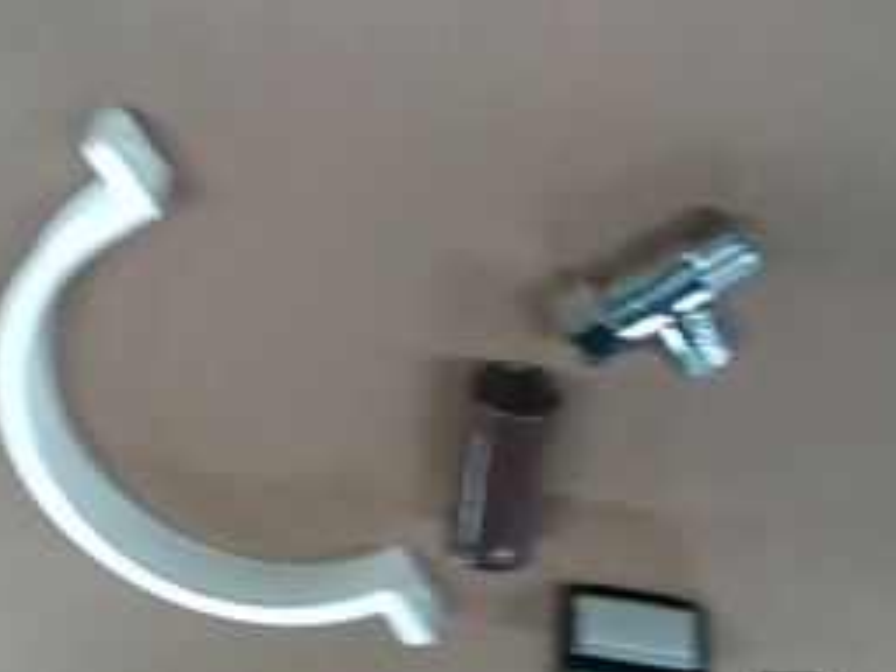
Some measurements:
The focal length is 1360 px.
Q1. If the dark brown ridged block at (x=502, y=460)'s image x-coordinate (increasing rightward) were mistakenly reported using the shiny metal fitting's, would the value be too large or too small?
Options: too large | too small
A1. too large

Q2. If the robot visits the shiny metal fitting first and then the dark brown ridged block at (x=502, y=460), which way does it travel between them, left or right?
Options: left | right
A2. left

